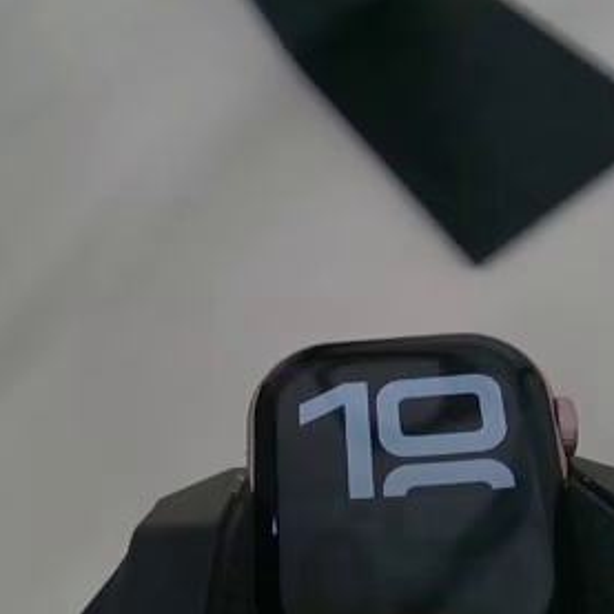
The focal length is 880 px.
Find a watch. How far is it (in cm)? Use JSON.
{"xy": [411, 459], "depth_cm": 9.1}
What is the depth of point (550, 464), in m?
0.092
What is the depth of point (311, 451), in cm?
9.7
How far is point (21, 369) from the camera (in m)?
0.239
